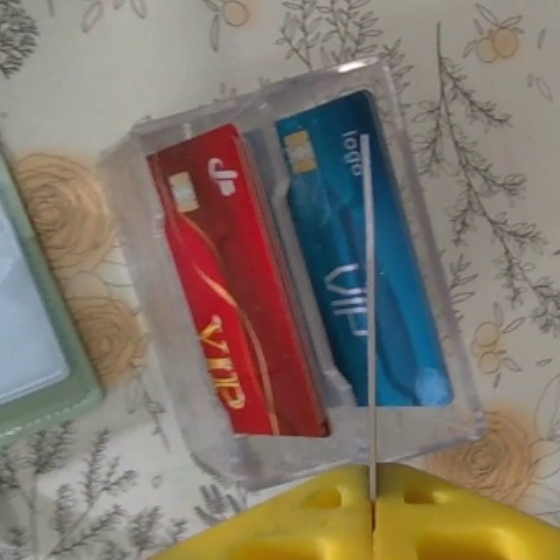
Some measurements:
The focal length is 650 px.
Loading items starting from the right side of the image, is the red card at (220, 235) loaded before or after the blue credit card at (319, 136)? -> After.
Dragging a cursor across the photo from the right edge to the left edge, which would it pass first, the red card at (220, 235) or the blue credit card at (319, 136)? -> The blue credit card.
After rotating the image 180 degrees, would the red card at (220, 235) be shown lower than the blue credit card at (319, 136)? -> No.
